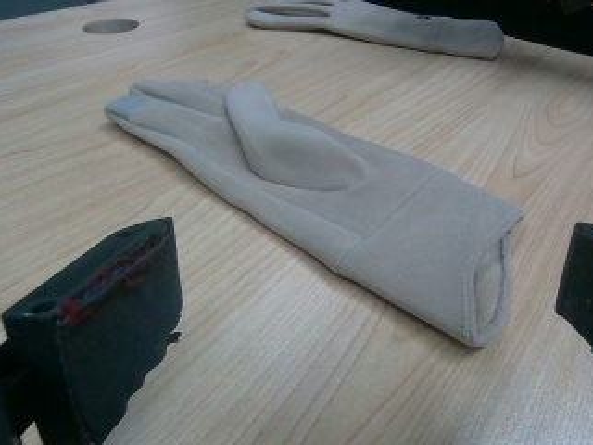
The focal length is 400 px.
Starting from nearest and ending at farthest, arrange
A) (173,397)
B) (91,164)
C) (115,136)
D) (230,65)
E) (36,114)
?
1. (173,397)
2. (91,164)
3. (115,136)
4. (36,114)
5. (230,65)

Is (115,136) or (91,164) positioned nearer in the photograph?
(91,164)

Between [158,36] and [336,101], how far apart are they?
0.668 ft

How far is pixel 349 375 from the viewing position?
131 millimetres

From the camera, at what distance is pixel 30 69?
0.321m

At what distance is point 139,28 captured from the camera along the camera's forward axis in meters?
0.396

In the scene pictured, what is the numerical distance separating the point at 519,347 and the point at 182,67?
30.2 cm

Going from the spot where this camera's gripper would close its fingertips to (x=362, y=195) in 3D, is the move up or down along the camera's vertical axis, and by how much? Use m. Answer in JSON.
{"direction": "up", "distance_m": 0.021}

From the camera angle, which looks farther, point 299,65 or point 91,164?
point 299,65

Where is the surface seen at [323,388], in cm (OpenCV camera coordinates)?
(0.9, 5.3, 12.8)

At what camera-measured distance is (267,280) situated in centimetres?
16.2

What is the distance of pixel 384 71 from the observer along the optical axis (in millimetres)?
318

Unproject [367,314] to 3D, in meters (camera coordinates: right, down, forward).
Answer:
(0.027, 0.034, 0.148)

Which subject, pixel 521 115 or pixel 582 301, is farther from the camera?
pixel 521 115

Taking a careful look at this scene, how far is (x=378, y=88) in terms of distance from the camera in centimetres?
29.5

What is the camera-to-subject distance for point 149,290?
0.252ft

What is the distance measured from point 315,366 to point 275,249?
5.7 centimetres

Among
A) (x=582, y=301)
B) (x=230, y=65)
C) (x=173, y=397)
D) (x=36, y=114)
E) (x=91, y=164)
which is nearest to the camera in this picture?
(x=582, y=301)

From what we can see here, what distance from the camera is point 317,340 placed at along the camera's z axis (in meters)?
0.141

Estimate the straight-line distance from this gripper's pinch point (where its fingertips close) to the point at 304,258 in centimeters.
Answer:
6.0

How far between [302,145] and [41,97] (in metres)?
0.199

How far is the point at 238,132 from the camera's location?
21.5cm

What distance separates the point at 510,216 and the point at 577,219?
0.040 m

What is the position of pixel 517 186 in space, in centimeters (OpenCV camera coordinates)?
(11.8, -1.9, 20.5)

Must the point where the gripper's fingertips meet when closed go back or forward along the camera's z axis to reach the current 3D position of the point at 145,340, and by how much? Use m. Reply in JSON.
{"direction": "back", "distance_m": 0.035}

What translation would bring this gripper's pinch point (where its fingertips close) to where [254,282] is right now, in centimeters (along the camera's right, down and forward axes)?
(-3.6, 1.6, 4.9)

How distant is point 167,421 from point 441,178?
0.155m
